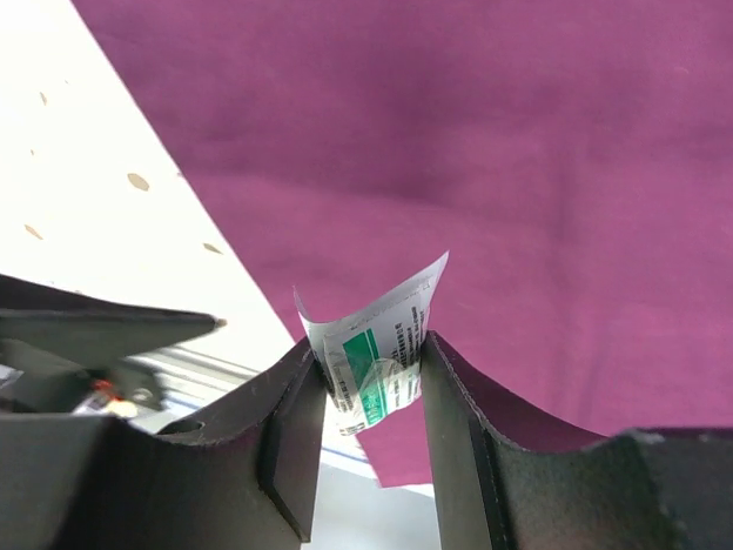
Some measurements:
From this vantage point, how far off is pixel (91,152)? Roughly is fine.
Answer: 28 centimetres
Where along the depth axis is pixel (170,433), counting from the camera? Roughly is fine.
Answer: 7 centimetres
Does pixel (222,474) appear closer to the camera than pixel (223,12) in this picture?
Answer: yes
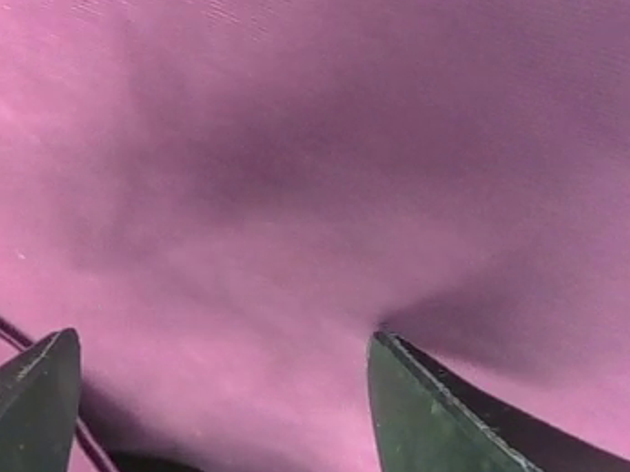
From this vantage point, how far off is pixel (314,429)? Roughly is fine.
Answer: 19 centimetres
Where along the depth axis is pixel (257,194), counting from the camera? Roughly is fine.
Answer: 14 centimetres
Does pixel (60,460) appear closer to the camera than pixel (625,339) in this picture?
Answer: yes
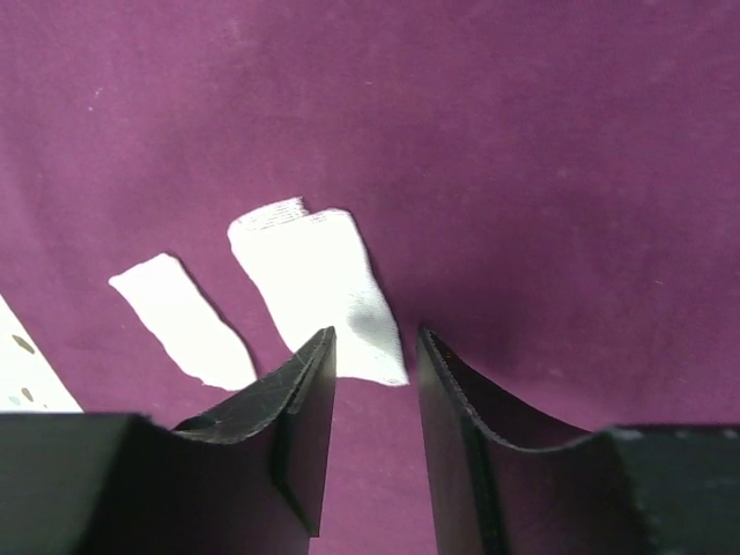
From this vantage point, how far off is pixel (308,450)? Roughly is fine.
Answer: 9 centimetres
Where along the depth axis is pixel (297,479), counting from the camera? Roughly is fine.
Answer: 8 centimetres
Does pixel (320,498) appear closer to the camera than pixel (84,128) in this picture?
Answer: yes
